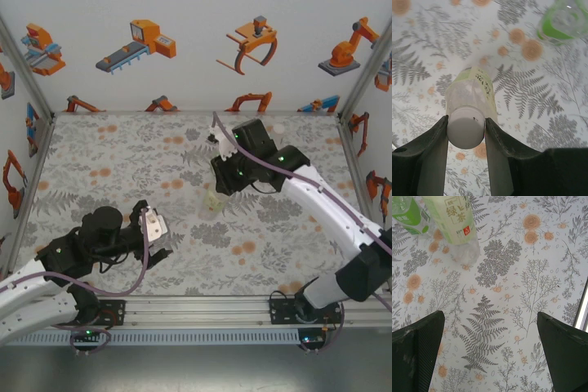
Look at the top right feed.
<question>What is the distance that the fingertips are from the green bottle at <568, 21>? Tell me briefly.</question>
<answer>approx 193 mm</answer>
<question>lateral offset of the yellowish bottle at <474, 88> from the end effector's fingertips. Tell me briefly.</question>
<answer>Should be 7 mm to the right.</answer>
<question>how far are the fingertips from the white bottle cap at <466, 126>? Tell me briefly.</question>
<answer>About 19 mm straight-line.</answer>
